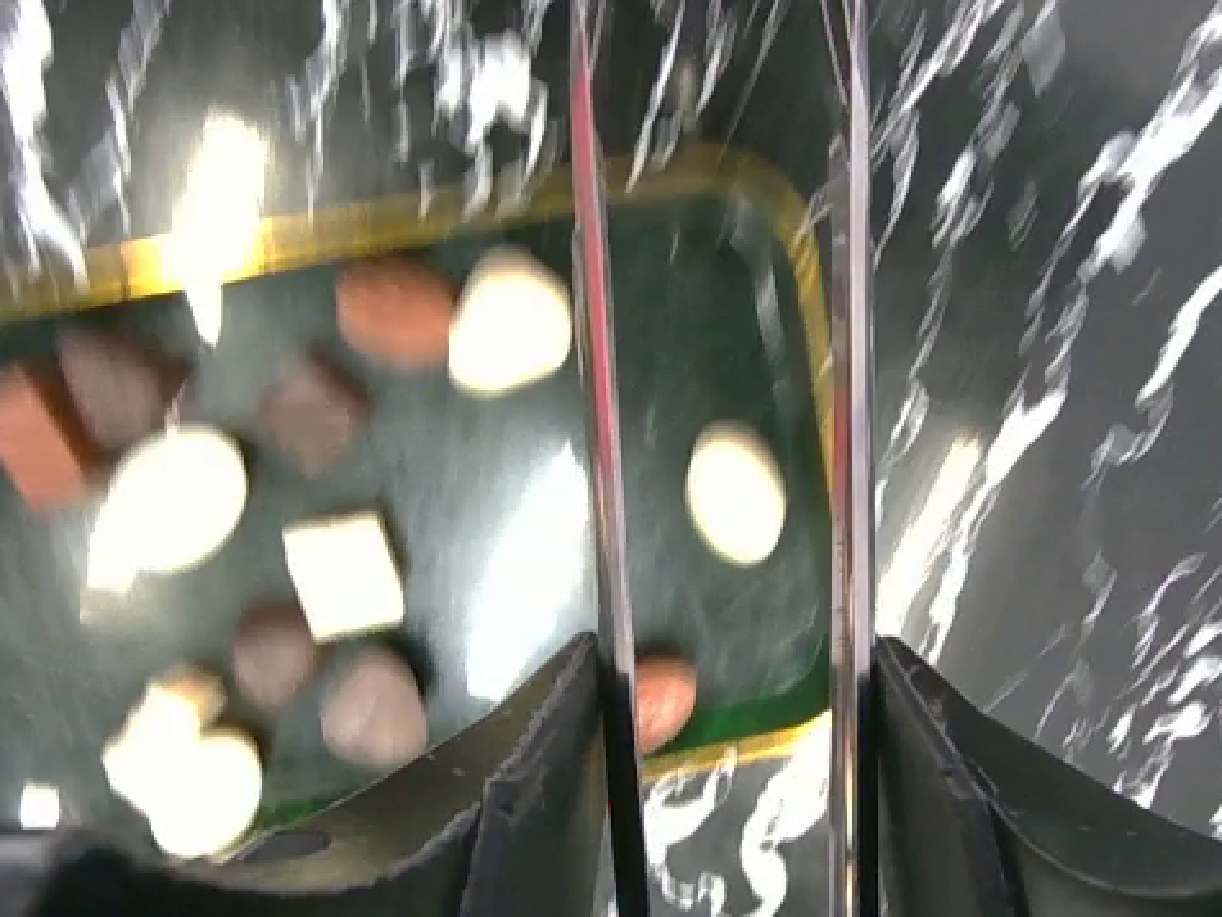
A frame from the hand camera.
<question>Tell me if the chocolate near (373,723) is up or down from the brown round near (396,304) in this photo.</question>
<answer>down</answer>
<question>Considering the gripper fingers open to 2 cm, is the brown round near (396,304) narrow enough to fit between them?</question>
<answer>no</answer>
<question>width of the chocolate near (373,723) more than 4.4 cm?</question>
<answer>no</answer>
